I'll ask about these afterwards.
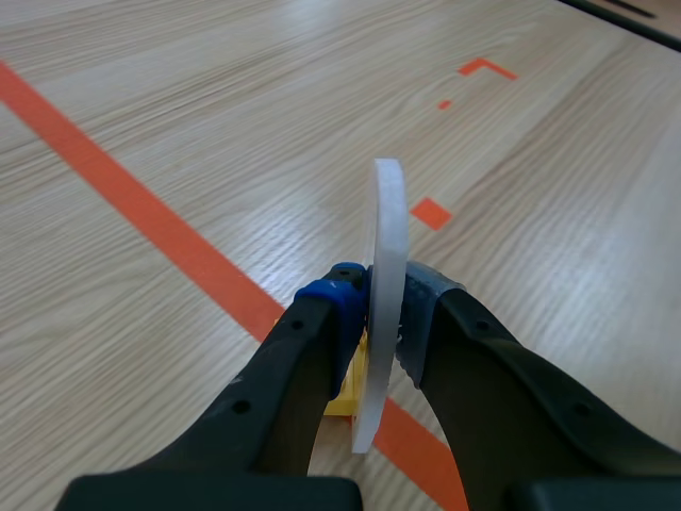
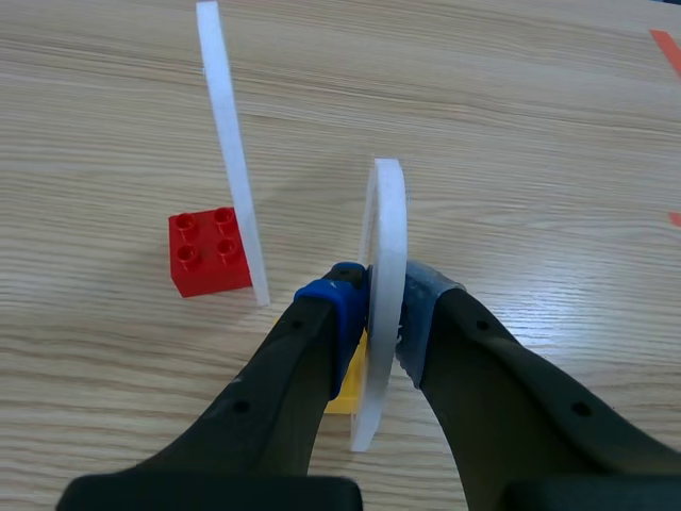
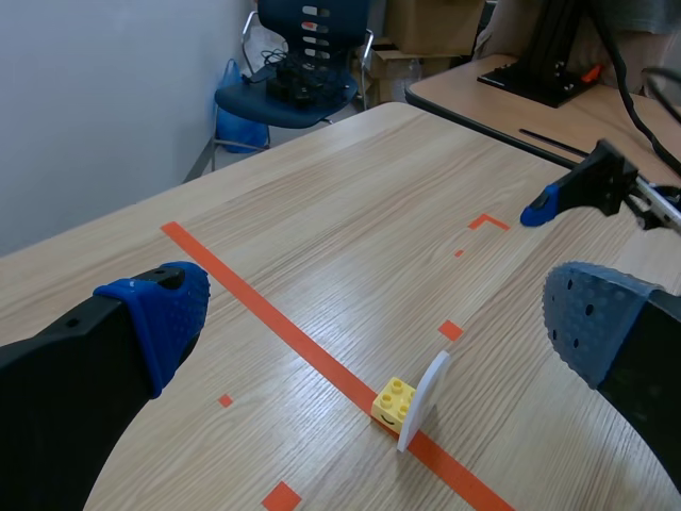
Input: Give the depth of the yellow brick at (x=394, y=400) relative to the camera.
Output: around 0.326 m
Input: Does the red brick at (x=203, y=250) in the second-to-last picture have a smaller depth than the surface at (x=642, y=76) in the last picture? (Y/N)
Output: Y
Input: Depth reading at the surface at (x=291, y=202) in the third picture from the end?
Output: around 0.232 m
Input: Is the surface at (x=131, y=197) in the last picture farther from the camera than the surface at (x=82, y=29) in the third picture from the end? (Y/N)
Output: Y
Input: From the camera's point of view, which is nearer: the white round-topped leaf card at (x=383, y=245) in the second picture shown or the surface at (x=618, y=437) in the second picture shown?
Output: the surface at (x=618, y=437) in the second picture shown
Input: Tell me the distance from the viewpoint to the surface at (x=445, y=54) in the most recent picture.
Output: around 2.119 m
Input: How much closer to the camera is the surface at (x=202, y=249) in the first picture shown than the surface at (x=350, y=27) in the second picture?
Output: 0.106 m
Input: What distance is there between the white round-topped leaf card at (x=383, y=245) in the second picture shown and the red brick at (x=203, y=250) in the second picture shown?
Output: around 0.092 m
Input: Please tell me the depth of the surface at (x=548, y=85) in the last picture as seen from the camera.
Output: around 0.921 m
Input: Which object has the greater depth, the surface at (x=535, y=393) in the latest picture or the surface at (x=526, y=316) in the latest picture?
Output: the surface at (x=526, y=316) in the latest picture
